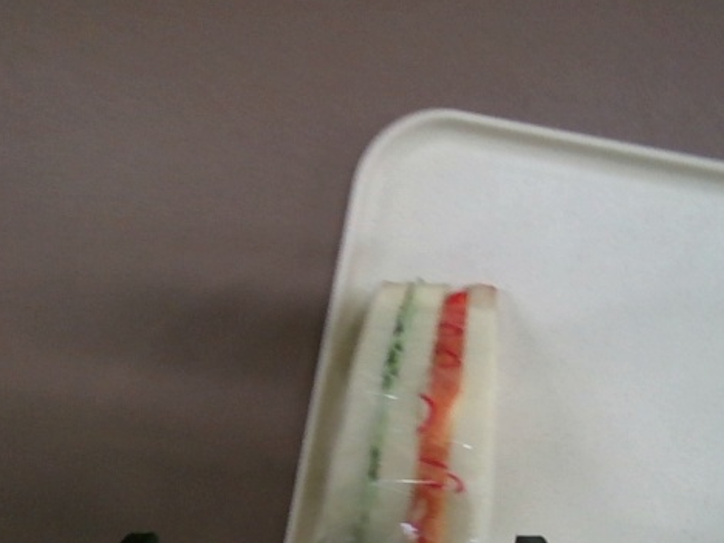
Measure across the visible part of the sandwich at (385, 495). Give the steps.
Physical span ≈ 5.1 cm
Endpoints: (330, 483), (486, 517)
Span in pixels = sqrt((486 - 330)^2 + (517 - 483)^2) = 160 px
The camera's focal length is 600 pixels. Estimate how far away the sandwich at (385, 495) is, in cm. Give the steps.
Depth = focal length * physical span / span in pixels = 600 * 5.1 / 160 = 19.1 cm
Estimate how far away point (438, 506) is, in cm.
18.2
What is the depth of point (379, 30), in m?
0.230
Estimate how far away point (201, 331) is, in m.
0.259
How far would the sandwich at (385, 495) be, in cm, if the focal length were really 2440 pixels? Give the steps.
Depth = focal length * physical span / span in pixels = 2440 * 5.1 / 160 = 77.8 cm
